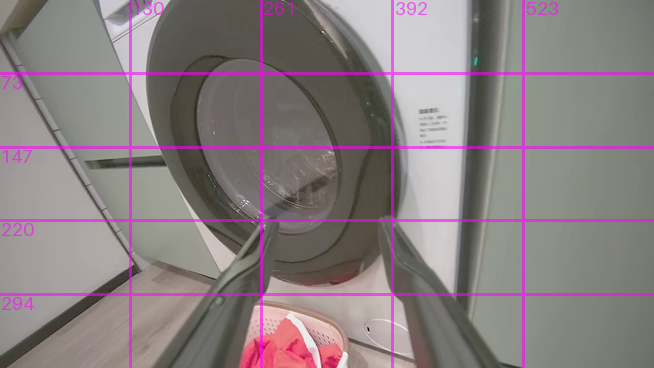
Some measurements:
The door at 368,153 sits 12 in from the camera.
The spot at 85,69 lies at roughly 23 in from the camera.
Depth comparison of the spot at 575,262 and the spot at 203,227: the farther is the spot at 203,227.
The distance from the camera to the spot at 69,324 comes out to 34 in.
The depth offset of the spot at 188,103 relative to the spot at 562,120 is 8 in.
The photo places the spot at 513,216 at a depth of 12 in.
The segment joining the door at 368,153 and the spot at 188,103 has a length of 14 in.
